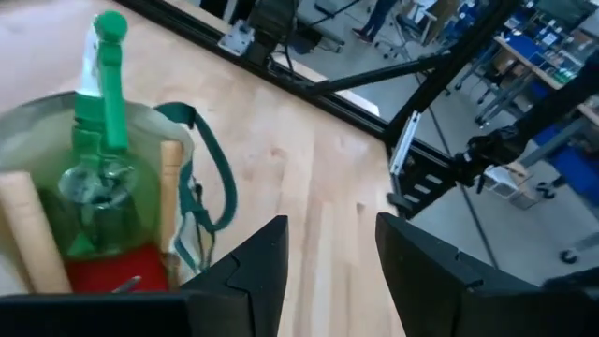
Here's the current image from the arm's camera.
Question: Suppose you list the objects from nearest to farthest relative to the camera. Is the loop handle at (211, 178) listed earlier than the green spray bottle at (101, 178)?
Options: yes | no
Answer: no

Question: If the loop handle at (211, 178) is tapped gently on its left side as the camera sees it, so it shifts a bit, are the green spray bottle at (101, 178) and the loop handle at (211, 178) closer together or further apart afterwards?
Options: further apart | closer together
Answer: further apart

Question: Scanning the image left to right, which of the loop handle at (211, 178) or the green spray bottle at (101, 178) would the arm reach last?
Options: the green spray bottle | the loop handle
Answer: the loop handle

Question: With only the camera's flash as light, would the green spray bottle at (101, 178) receive more flash light than the loop handle at (211, 178)?
Options: no | yes
Answer: yes

